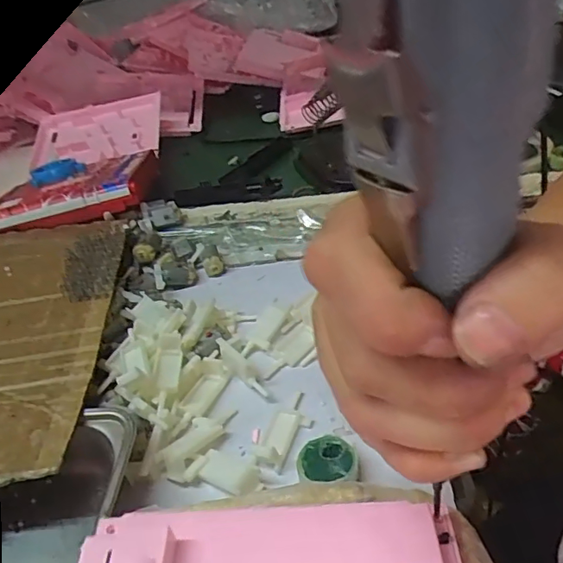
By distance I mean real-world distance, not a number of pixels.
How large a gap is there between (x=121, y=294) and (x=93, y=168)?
187 millimetres

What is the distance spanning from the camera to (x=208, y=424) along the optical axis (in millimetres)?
335

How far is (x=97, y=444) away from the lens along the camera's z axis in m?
0.312

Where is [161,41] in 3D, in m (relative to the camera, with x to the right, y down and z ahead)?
(-0.182, -0.364, 0.806)

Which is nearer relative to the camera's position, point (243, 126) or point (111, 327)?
point (111, 327)

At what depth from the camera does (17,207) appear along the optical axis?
48.1cm

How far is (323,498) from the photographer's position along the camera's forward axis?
25.0 centimetres

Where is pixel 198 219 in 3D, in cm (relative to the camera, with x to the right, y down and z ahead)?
(-8.0, -5.9, 51.1)

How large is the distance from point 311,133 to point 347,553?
1.712 ft

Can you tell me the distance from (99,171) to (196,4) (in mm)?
506

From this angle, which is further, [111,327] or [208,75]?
[208,75]

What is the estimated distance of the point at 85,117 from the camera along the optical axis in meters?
0.673

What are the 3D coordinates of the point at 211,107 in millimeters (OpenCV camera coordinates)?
(-102, -256, 781)

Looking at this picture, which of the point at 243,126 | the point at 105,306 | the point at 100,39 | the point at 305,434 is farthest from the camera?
the point at 100,39

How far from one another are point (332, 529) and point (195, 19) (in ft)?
2.776

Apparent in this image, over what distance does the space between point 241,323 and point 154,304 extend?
0.068 m

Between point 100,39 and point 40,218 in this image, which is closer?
point 40,218

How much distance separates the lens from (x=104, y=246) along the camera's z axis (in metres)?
0.443

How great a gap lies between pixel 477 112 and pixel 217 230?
0.401m

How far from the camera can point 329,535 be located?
0.727 ft

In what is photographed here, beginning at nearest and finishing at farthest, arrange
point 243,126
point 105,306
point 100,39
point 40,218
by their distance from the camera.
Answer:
point 105,306, point 40,218, point 243,126, point 100,39

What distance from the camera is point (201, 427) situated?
13.14 inches

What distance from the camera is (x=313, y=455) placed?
299mm
